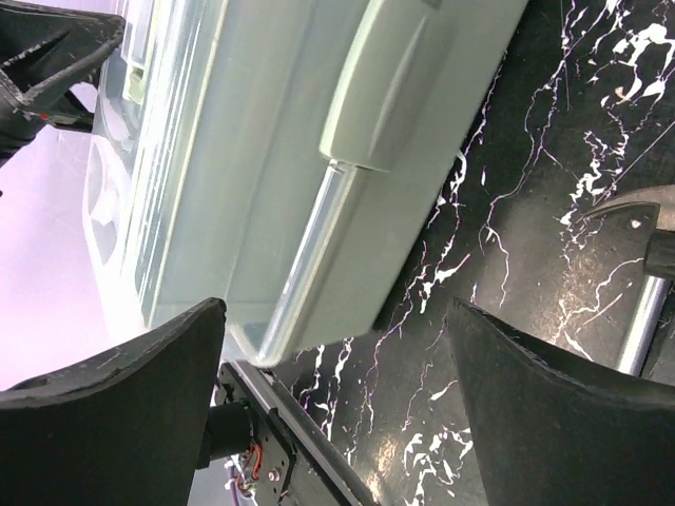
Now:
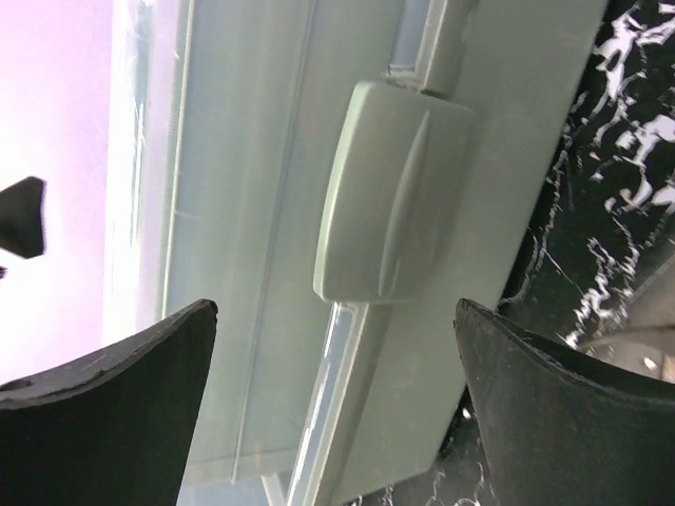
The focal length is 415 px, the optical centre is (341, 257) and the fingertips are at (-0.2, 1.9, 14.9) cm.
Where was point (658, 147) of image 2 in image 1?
[648, 49]
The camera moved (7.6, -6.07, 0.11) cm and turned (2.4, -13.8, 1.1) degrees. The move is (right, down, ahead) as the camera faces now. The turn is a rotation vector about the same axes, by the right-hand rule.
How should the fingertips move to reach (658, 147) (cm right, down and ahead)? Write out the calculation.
In image 1: (648, 49)
Lens distortion: small
Without the rotation = (648, 49) rotated by (-2.4, 13.8, -1.1) degrees = (824, 13)
Parallax in x = 824 - 658 = 166 px
Pixels from centre = 824 - 341 = 483 px
Depth = (focal length * move right - pixels from centre * move ahead) / parallax = (415 * 7.6 - 483 * 0.11) / 166 = (3154 - 53.13) / 166 = 3100.87 / 166 = 18.7 cm
Right of the camera ~ 14.5 cm
Down from the camera ~ -5.1 cm
Offset = (right, down, depth) - fingertips = (14.5, -5.1, 18.7) - (-0.2, 1.9, 14.9) = (14.7, -7.0, 3.8) cm
Would the fingertips close on that exact spot? no
